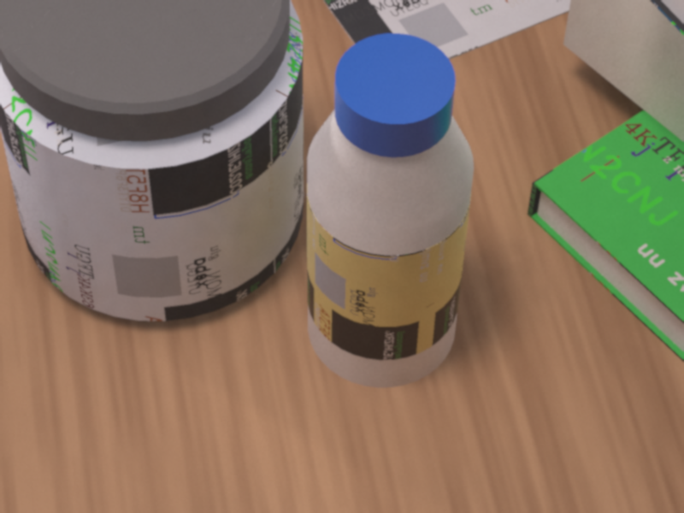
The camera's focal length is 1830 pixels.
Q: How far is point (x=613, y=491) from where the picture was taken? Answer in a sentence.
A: From the viewpoint of this photo, point (x=613, y=491) is 51.4 cm away.
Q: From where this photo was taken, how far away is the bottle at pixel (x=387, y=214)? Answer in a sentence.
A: From the lens, the bottle at pixel (x=387, y=214) is about 46.7 cm away.
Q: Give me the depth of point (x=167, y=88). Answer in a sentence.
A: From the lens, point (x=167, y=88) is about 46.9 cm away.
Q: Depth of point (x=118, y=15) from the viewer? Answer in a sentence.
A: The distance between the camera and point (x=118, y=15) comes out to 48.4 cm.
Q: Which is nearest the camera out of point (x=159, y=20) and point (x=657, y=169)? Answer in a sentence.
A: Out of point (x=159, y=20) and point (x=657, y=169), closest to the camera is point (x=159, y=20).
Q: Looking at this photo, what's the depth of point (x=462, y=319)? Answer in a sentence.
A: The estimated depth of point (x=462, y=319) from the camera is 54.7 cm.
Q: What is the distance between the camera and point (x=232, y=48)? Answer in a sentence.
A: The z-distance from the camera to point (x=232, y=48) is 47.8 cm.
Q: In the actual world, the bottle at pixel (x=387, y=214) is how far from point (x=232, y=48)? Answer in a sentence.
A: The segment joining the bottle at pixel (x=387, y=214) and point (x=232, y=48) has a length of 6.0 cm.
